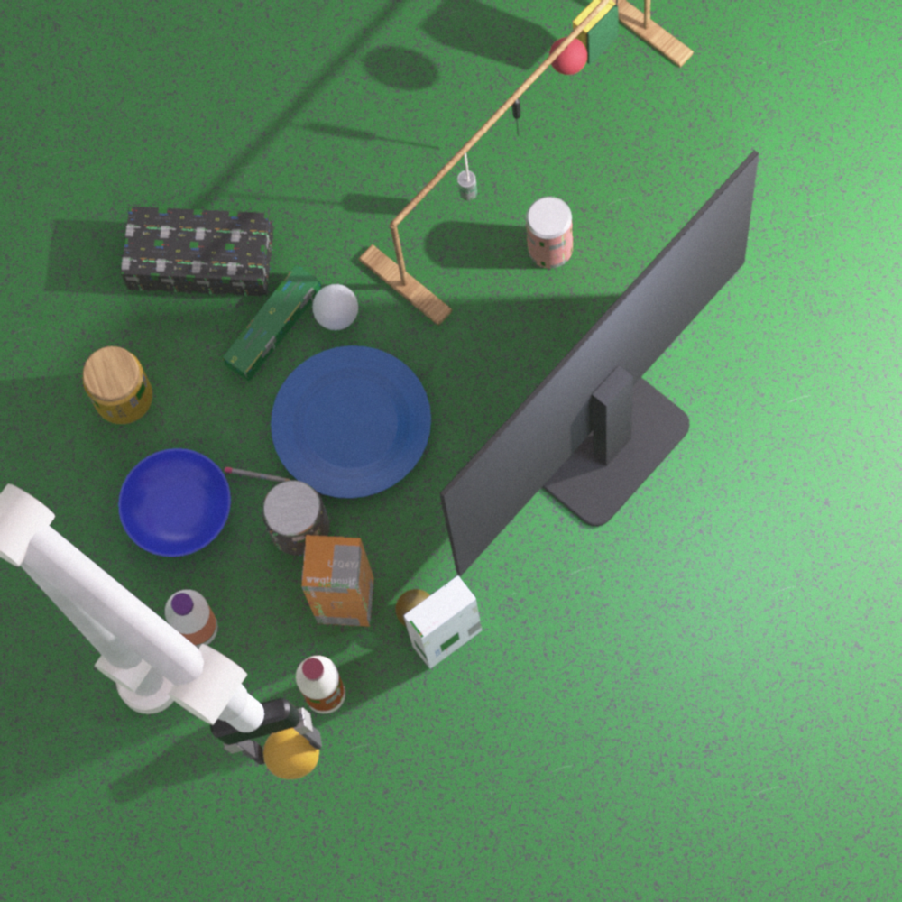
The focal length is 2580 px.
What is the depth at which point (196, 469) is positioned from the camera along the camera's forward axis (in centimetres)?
374.5

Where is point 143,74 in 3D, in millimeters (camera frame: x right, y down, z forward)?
(-473, -580, 3965)

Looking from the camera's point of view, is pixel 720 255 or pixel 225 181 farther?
pixel 225 181

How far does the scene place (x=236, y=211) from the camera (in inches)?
150.20

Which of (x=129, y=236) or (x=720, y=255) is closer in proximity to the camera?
(x=720, y=255)

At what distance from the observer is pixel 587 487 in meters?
3.709

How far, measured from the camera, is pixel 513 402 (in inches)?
148.27

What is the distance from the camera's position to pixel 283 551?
3.707 m

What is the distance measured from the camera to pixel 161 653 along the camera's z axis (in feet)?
9.905

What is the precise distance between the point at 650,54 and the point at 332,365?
69.1 cm

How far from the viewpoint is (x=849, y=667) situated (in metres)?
3.616

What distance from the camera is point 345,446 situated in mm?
3756

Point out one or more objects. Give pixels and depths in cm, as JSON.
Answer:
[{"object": "box", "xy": [337, 580], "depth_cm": 348.1}, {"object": "sponge", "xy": [598, 29], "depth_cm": 375.5}]

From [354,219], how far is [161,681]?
0.763m

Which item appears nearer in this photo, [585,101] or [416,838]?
[416,838]

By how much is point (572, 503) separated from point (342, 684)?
16.60 inches

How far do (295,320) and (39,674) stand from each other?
63.9 cm

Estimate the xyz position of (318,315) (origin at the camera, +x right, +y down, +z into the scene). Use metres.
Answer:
(-0.193, -0.199, 3.773)
